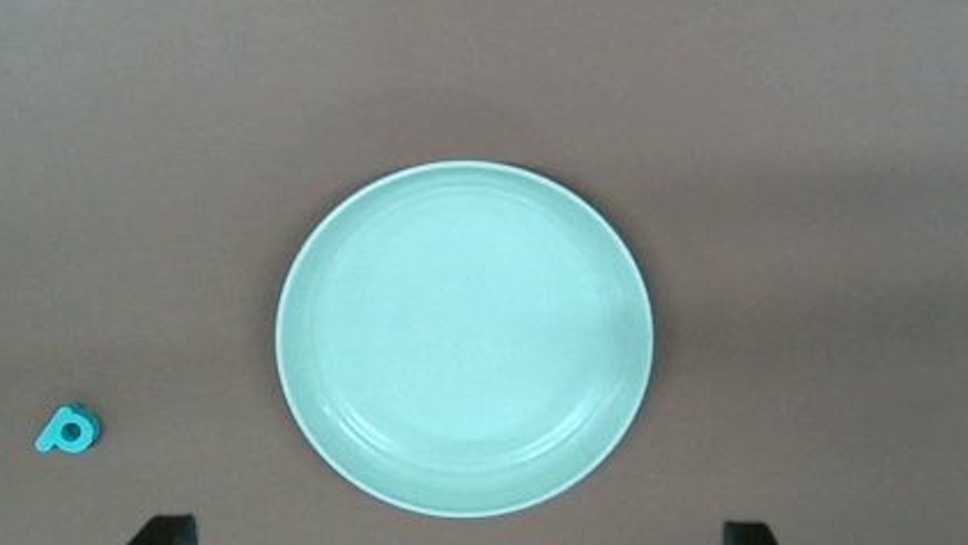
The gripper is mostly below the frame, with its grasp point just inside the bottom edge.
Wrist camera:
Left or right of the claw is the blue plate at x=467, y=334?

left

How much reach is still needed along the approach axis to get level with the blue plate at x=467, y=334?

32.8 cm

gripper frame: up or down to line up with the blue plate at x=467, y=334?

down

